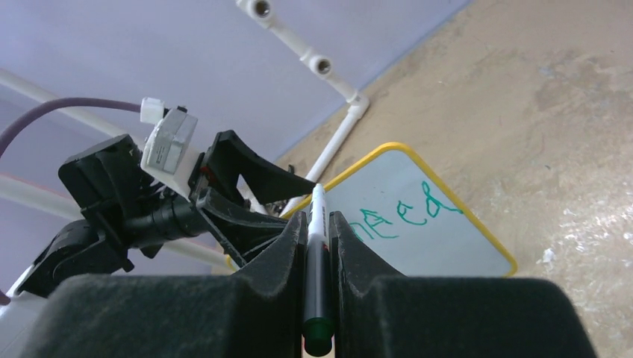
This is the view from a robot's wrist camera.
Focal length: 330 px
Operator: The point at x=66, y=67: more than 40 centimetres from the lens or not?
Robot: Yes.
Operator: I need to know which of the point at x=18, y=209 and the point at x=116, y=209 is farther from the camera.
Robot: It would be the point at x=18, y=209.
Operator: Say the depth of the point at x=363, y=139.
Robot: It's 68.0 centimetres away.
Operator: Looking at this photo, is the point at x=175, y=26 farther from the camera than the point at x=494, y=185?
Robot: Yes.
Operator: Say the depth of the point at x=241, y=78.
Robot: Roughly 79.1 centimetres.
